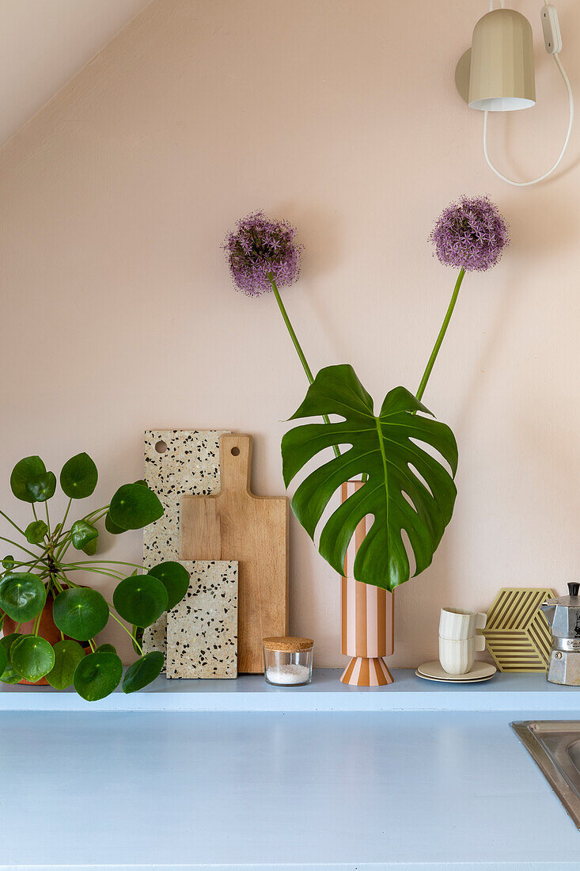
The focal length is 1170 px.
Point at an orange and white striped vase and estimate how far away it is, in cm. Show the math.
Location: (365, 617)
Edge pixels: (351, 481), (370, 685)
Size in the image = √((370 - 351)² + (685 - 481)²) = 205 px
Physical size ≈ 32.7 cm
Depth = focal length × physical size / size in the image = 1170 × 32.7 / 205 = 186.6 cm
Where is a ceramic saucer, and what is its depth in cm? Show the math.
Location: (456, 678)
Edge pixels: (415, 672), (494, 672)
Size in the image = 494 - 415 = 79 px
Physical size ≈ 13.0 cm
Depth = focal length × physical size / size in the image = 1170 × 13.0 / 79 = 192.5 cm
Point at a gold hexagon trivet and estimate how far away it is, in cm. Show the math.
Location: (519, 629)
Edge pixels: (518, 671), (520, 587)
Size in the image = √((520 - 518)² + (671 - 587)²) = 84 px
Physical size ≈ 14.1 cm
Depth = focal length × physical size / size in the image = 1170 × 14.1 / 84 = 196.4 cm
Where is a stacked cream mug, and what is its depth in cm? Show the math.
Location: (460, 638)
Edge pixels: (455, 673), (464, 610)
Size in the image = √((464 - 455)² + (673 - 610)²) = 64 px
Physical size ≈ 10.2 cm
Depth = focal length × physical size / size in the image = 1170 × 10.2 / 64 = 186.5 cm
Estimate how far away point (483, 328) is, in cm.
198.9
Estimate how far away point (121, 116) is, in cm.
200.1
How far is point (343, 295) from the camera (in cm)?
199.6
